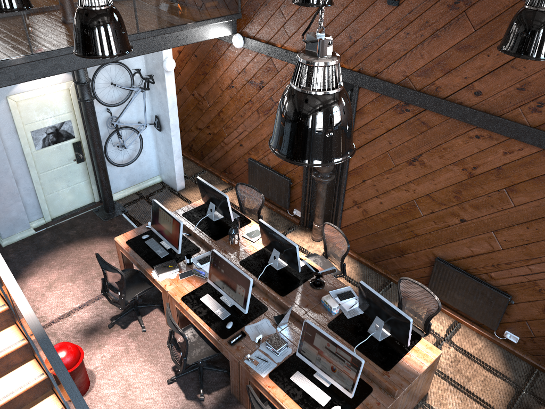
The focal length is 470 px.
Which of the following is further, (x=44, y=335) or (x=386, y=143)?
(x=386, y=143)

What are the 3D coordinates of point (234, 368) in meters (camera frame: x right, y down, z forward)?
(-0.41, 1.78, 5.12)

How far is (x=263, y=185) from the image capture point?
837 centimetres

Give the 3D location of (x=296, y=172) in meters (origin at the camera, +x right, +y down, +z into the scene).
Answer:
(0.40, -0.53, 7.73)

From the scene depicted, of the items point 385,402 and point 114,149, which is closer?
point 385,402

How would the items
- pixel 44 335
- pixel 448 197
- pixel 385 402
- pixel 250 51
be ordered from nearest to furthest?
pixel 44 335
pixel 385 402
pixel 448 197
pixel 250 51

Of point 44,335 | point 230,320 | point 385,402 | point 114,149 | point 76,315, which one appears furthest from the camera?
point 114,149

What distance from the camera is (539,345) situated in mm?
5770

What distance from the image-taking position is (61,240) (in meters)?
7.66

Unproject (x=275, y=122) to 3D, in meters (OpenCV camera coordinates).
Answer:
(0.01, -0.41, 2.37)

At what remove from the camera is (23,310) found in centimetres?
353

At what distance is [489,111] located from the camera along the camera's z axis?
16.7ft

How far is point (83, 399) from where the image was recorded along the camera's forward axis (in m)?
3.48

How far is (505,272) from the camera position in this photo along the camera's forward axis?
5.72 m

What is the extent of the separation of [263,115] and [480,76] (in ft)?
11.9

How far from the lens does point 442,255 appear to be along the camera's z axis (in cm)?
630

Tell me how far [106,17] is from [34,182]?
4.98 m

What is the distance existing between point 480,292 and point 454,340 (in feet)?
2.44

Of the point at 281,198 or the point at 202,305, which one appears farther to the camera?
the point at 281,198

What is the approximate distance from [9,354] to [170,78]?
5.03m

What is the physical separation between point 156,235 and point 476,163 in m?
4.26

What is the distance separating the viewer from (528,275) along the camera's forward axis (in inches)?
217

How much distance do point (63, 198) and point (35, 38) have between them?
3426mm
